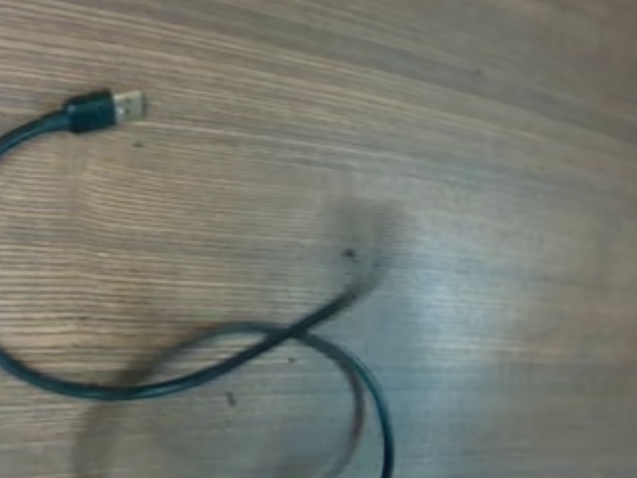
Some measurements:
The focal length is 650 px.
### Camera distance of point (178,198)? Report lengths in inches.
Somewhere near 11.4 in.

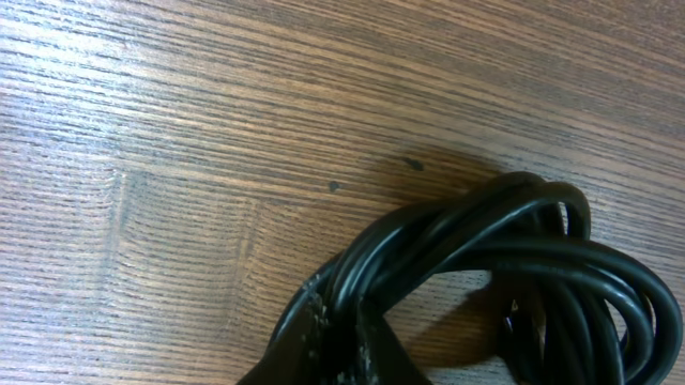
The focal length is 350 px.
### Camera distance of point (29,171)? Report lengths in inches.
Somewhere near 3.7 in.

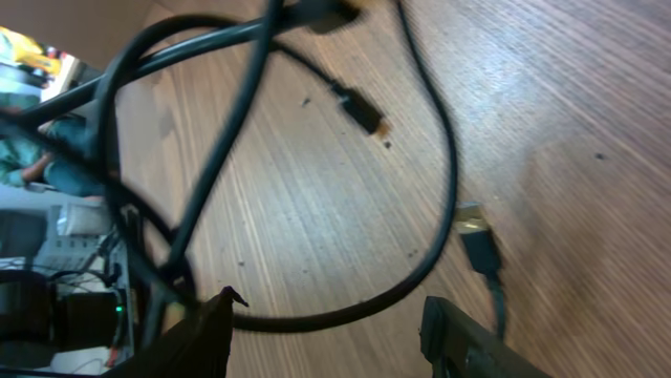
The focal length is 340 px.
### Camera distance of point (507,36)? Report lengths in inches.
Somewhere near 7.8 in.

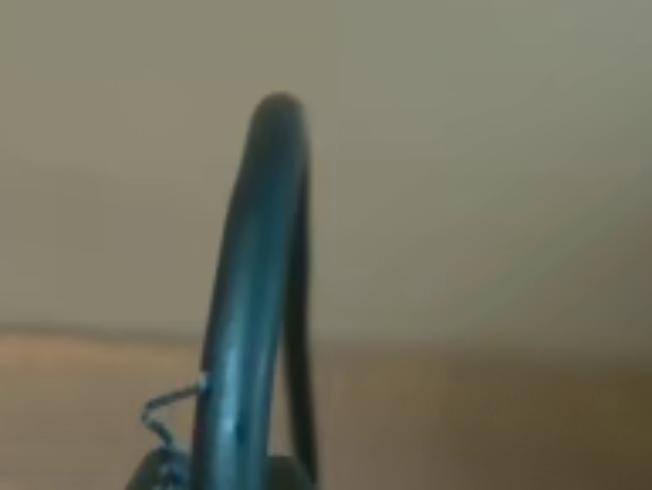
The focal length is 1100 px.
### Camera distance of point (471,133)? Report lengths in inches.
Somewhere near 25.4 in.

